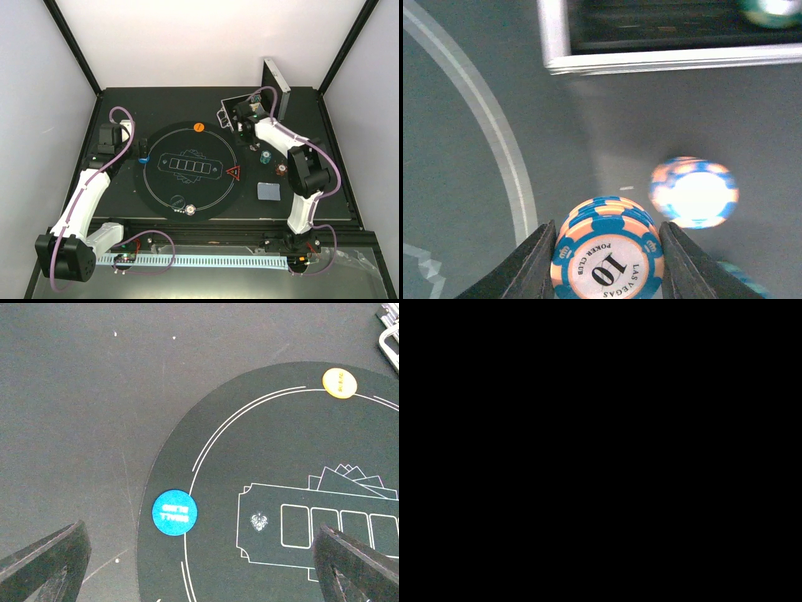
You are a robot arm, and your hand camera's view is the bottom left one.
lateral correction for the blue disc seen at (175, 512) - left
lateral correction for the orange disc seen at (339, 382) - right: 19.4 cm
the orange disc seen at (339, 382) camera distance - 34.7 cm
range to the blue disc seen at (175, 512) - 26.6 cm
